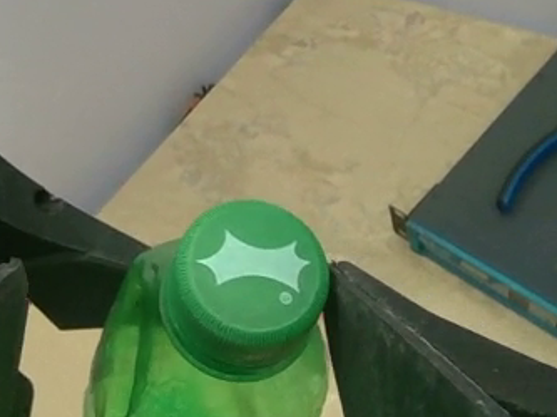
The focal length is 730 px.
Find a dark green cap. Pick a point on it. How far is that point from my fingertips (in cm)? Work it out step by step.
Where the fingertips would meet: pixel (173, 286), depth ≈ 14.6 cm
Dark green cap: pixel (248, 282), depth ≈ 13.4 cm
Forward = object depth - fingertip depth = 13.4 - 14.6 = -1.2 cm
Right of the fingertips ≈ 1.4 cm
Down from the fingertips ≈ -0.4 cm
Distance = √(forward² + right² + down²) = √((-1.2)² + 1.4² + (-0.4)²) = 1.9 cm
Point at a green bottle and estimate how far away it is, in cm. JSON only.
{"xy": [189, 416], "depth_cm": 16.8}
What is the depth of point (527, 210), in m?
0.56
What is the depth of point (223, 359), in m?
0.14
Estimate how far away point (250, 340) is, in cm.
12.9
